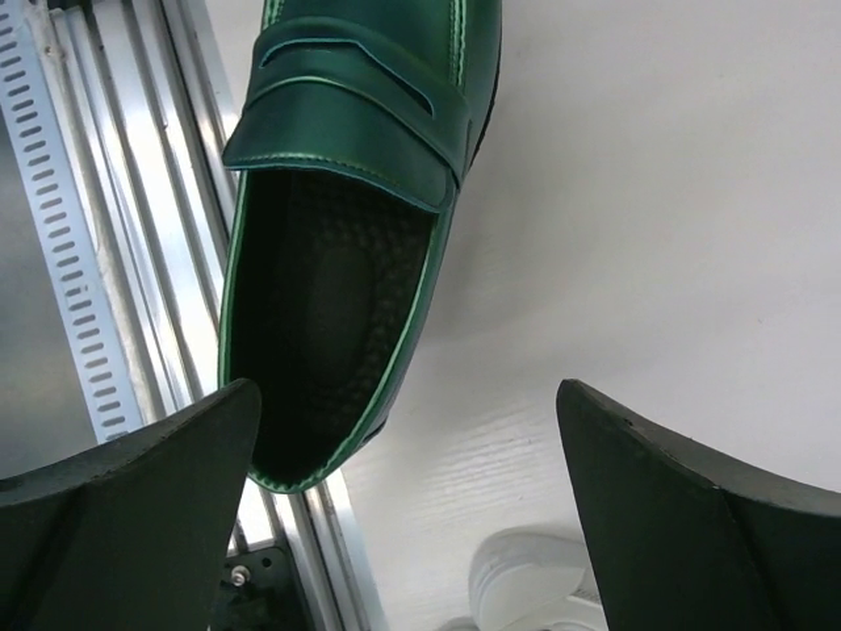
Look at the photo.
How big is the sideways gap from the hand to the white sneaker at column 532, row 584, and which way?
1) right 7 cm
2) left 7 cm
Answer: 1
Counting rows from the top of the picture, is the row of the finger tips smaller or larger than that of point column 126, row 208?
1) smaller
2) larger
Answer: 2
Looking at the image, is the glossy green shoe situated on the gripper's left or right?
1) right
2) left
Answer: 2
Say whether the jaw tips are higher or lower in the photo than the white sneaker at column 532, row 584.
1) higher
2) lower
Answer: 1
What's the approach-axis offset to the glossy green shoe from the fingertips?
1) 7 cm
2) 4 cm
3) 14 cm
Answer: 1
